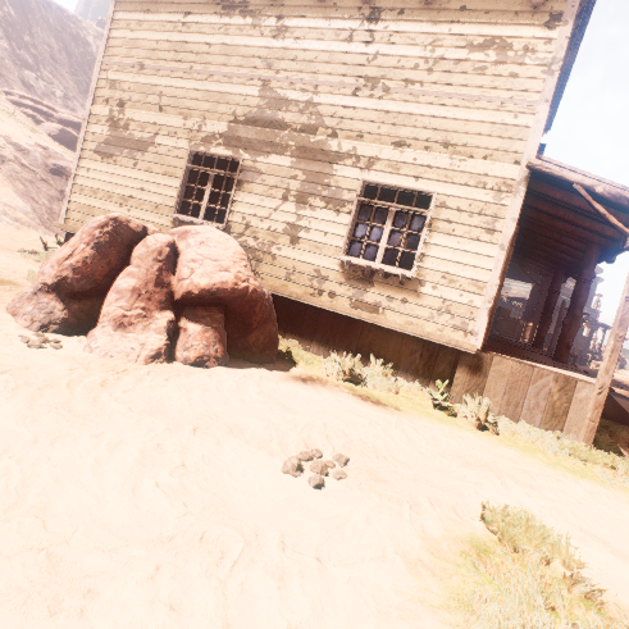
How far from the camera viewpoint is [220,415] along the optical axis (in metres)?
3.95

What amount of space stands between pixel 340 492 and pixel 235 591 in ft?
4.16

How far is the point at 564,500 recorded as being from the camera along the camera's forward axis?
12.8 ft

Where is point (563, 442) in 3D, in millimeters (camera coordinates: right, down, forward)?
(3454, 1766, 5575)

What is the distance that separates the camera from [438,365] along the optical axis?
22.7 ft

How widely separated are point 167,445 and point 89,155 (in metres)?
9.40

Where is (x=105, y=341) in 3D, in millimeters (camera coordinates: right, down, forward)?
(-2368, 295, 4840)

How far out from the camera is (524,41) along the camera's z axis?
6297 mm

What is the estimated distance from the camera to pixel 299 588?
2.07 m

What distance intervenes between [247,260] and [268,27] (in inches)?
210

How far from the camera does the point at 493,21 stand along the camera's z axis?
6.46 meters

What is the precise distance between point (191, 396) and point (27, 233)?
13381mm

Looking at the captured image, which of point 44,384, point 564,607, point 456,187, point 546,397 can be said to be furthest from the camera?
point 456,187

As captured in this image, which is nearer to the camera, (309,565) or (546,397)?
(309,565)

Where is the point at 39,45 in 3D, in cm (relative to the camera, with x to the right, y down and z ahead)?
(-3152, -3101, 4765)

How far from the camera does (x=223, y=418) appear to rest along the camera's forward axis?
391 centimetres

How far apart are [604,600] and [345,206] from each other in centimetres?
633

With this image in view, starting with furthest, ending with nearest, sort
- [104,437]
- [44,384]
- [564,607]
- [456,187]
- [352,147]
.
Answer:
[352,147] > [456,187] > [44,384] > [104,437] > [564,607]

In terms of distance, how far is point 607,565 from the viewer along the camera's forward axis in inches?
117

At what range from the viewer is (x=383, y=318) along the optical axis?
7.09 m

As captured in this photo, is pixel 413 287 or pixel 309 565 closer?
pixel 309 565

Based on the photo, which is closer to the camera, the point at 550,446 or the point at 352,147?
the point at 550,446

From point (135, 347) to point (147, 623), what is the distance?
3588 mm
